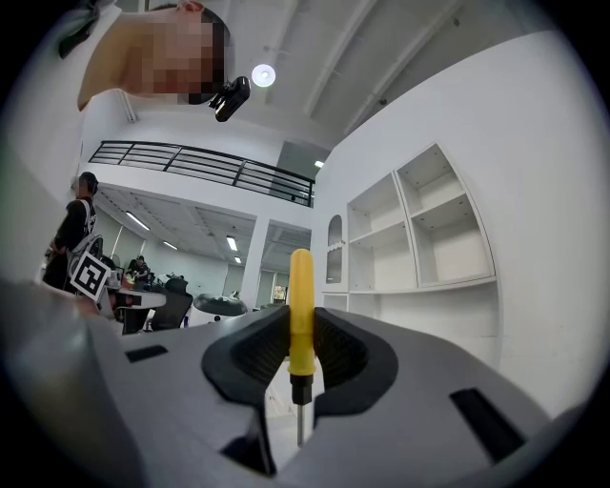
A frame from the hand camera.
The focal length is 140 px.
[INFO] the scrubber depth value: No scrubber in this image
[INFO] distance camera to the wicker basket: Wicker basket not found
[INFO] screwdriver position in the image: (302, 315)
